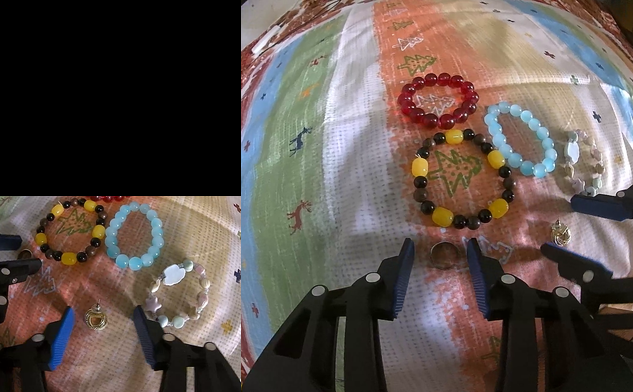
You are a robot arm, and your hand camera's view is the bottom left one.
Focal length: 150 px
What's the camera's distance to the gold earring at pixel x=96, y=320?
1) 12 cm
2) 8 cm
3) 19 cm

1) 12 cm

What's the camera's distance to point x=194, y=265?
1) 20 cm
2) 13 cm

2) 13 cm

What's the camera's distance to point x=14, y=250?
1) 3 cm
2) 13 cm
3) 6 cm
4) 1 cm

2) 13 cm

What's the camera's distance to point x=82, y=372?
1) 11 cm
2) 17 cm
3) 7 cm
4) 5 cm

1) 11 cm

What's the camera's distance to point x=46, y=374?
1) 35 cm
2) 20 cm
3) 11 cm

3) 11 cm

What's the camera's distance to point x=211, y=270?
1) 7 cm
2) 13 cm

2) 13 cm

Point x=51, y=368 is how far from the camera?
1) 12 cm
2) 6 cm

2) 6 cm

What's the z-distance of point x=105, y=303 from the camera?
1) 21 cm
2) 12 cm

2) 12 cm

